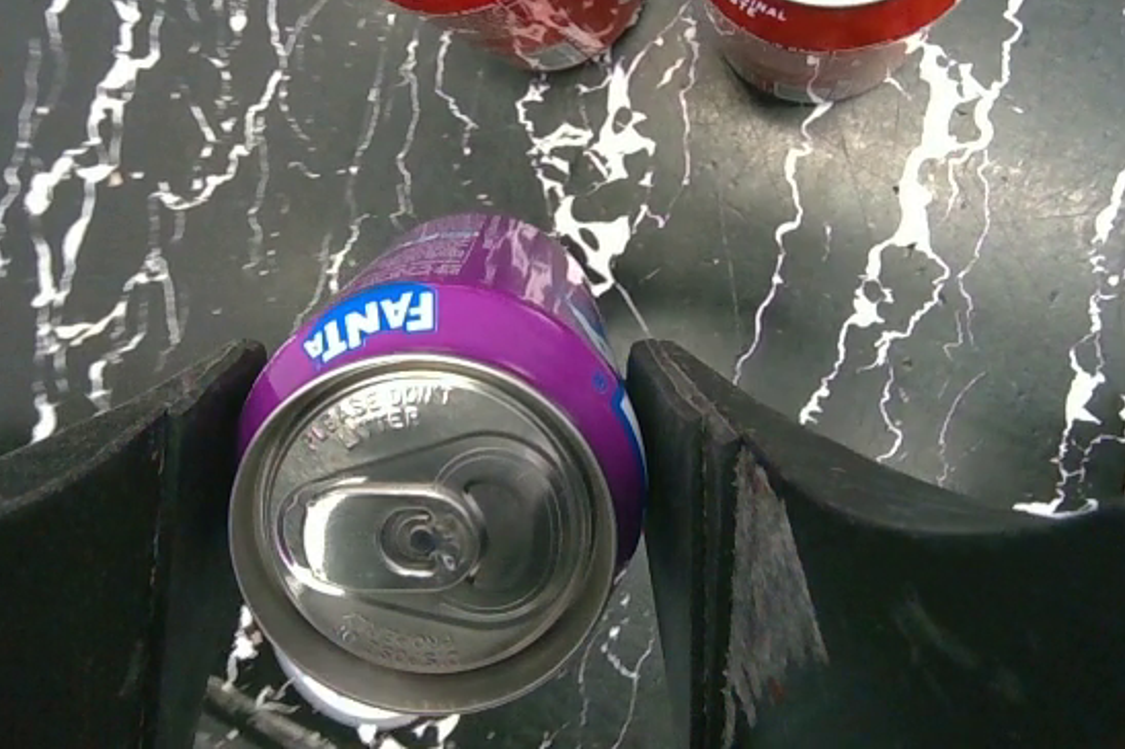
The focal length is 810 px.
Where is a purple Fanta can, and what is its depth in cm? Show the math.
Position in the image: (436, 522)
Endpoints: (306, 326), (590, 628)
Size in pixels = sqrt((590 - 306)^2 + (628 - 326)^2) = 415 px
Physical size ≈ 5.8 cm
Distance = focal length * physical size / size in pixels = 810 * 5.8 / 415 = 11.3 cm
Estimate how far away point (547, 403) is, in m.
0.104
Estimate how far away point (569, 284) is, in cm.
16.0
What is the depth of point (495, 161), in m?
0.295
